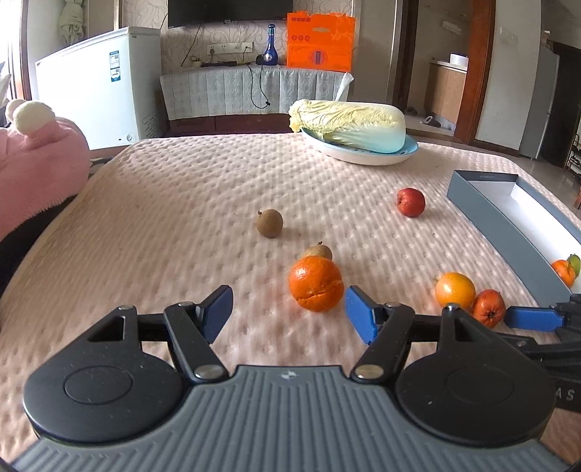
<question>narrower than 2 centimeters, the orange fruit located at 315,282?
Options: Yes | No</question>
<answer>No</answer>
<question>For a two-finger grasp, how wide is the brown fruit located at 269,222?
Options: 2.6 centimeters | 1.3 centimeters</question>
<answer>2.6 centimeters</answer>
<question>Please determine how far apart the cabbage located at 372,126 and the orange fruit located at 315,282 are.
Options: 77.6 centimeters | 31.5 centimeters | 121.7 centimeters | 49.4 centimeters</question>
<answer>31.5 centimeters</answer>
